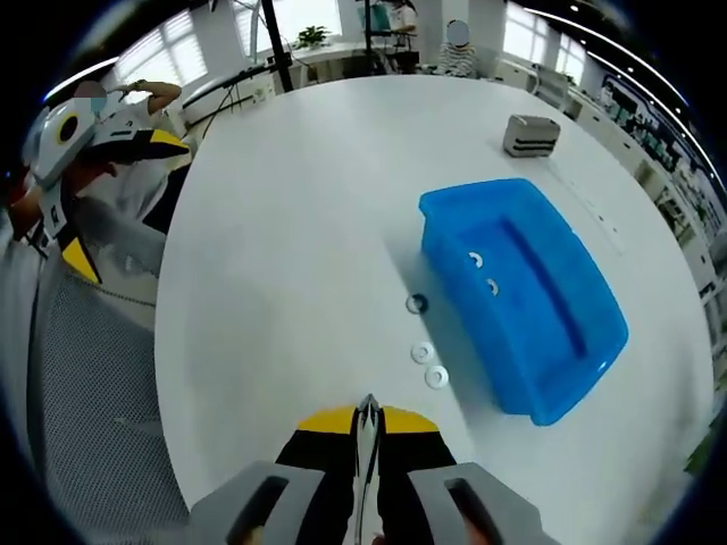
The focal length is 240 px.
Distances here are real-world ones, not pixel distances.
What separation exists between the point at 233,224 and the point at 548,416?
30.7 cm

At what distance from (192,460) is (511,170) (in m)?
0.468

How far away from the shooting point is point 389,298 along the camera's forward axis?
0.578 feet

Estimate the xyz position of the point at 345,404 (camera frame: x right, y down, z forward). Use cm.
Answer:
(-1.3, 7.4, 14.4)

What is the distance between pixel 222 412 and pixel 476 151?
0.407 meters

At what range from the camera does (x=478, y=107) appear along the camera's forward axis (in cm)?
36.1

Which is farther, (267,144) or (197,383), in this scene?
(267,144)

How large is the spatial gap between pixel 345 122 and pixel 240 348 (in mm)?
357

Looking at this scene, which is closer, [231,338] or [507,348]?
[507,348]

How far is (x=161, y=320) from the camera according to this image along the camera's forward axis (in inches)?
7.00

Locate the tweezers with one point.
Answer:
(366, 412)

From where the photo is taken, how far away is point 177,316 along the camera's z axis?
179 millimetres

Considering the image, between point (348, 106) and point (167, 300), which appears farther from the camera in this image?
point (348, 106)

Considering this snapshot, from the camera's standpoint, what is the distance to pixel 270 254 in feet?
0.659

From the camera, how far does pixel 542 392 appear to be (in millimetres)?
132

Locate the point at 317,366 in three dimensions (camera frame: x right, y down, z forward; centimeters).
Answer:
(-3.3, 5.1, 15.6)

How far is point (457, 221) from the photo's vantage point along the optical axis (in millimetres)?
180

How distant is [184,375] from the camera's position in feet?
0.505
